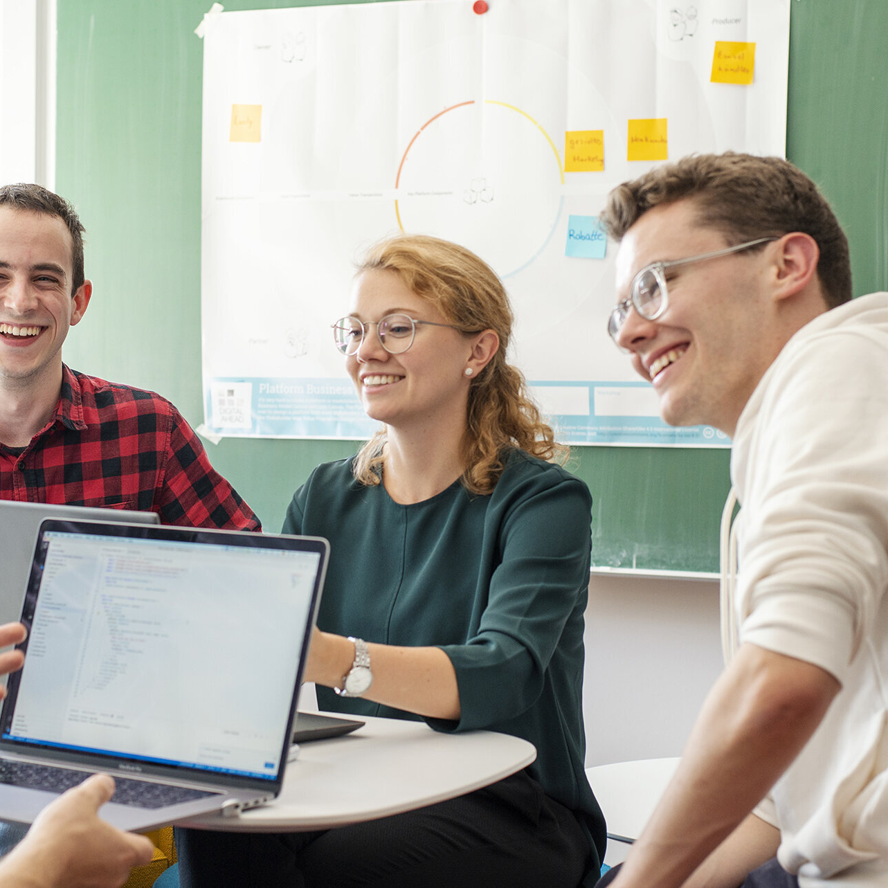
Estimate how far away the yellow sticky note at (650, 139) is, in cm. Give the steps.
Opposite edges: (647, 118), (647, 160)
Actual span ≈ 10.0 cm
Span in pixels = 160 - 118 = 42 px
Focal length ≈ 1000 px
Distance = focal length * actual span / span in pixels = 1000 * 10.0 / 42 = 238.1 cm
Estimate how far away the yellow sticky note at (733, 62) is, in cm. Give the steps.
Opposite edges: (712, 63), (754, 63)
Actual span ≈ 9.8 cm
Span in pixels = 754 - 712 = 42 px
Distance = focal length * actual span / span in pixels = 1000 * 9.8 / 42 = 233.3 cm
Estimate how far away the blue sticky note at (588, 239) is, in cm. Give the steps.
Opposite edges: (585, 215), (585, 258)
Actual span ≈ 10.4 cm
Span in pixels = 258 - 215 = 43 px
Distance = focal length * actual span / span in pixels = 1000 * 10.4 / 43 = 241.9 cm
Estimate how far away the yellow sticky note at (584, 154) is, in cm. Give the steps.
Opposite edges: (584, 130), (584, 171)
Actual span ≈ 10.0 cm
Span in pixels = 171 - 130 = 41 px
Distance = focal length * actual span / span in pixels = 1000 * 10.0 / 41 = 243.9 cm
